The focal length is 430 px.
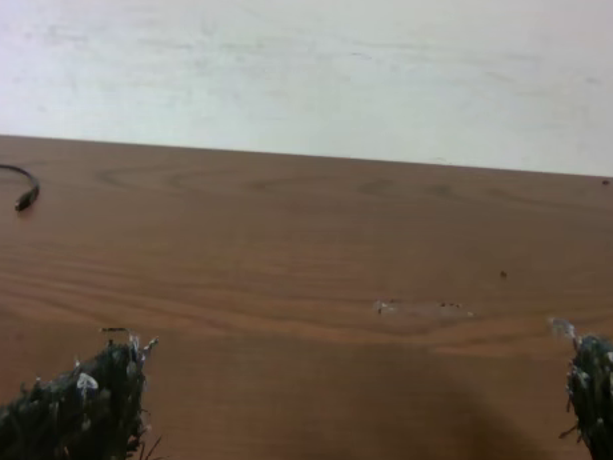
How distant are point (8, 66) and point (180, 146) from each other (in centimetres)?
24.6

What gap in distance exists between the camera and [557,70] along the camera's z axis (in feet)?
1.690

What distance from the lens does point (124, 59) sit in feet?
1.942

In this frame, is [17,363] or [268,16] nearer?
[17,363]

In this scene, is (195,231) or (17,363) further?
(195,231)

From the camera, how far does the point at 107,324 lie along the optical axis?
344 millimetres

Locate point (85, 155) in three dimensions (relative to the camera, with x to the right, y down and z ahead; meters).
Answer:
(-0.298, -0.102, 0.615)

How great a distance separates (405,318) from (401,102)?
33.0 centimetres

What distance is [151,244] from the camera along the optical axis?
0.433 metres

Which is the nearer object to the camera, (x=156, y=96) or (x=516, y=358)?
(x=516, y=358)

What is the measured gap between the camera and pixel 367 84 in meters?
0.560

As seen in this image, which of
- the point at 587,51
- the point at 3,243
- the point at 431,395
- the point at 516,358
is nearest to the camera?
the point at 431,395

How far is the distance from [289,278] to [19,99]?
520mm

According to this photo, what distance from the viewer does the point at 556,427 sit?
0.857 ft

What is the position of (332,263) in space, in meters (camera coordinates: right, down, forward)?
(0.025, 0.031, 0.409)

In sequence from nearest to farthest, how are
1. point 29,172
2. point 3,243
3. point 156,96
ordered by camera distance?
point 3,243 → point 29,172 → point 156,96

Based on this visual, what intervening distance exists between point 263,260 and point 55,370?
17.8 centimetres

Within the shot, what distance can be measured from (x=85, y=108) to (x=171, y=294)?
0.401 metres

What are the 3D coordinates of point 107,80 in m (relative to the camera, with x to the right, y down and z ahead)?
(-0.270, -0.204, 0.611)

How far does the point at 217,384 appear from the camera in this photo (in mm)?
297

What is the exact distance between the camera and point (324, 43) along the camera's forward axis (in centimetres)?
54.2

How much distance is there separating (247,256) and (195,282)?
5.5 cm

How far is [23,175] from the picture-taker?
0.561 meters
